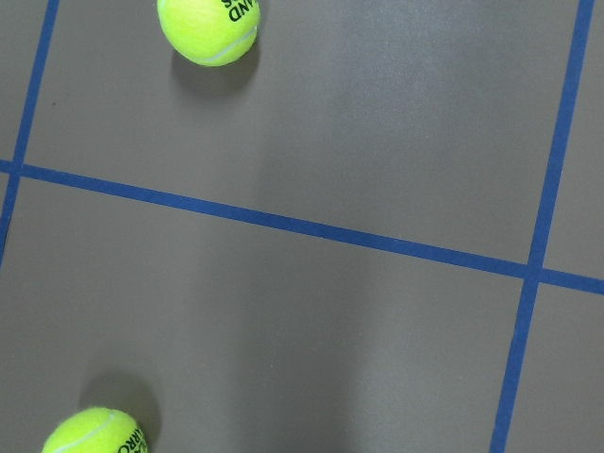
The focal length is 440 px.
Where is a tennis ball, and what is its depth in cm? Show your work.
Location: (210, 32)
Edges: (163, 33), (256, 33)
Span in the image = 256 - 163 = 93 px
Physical span ≈ 6.2 cm
Distance = focal length × physical span / span in the image = 440 × 6.2 / 93 = 29.3 cm
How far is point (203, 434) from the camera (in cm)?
33.0
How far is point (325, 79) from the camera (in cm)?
32.8
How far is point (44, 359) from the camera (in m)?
0.347
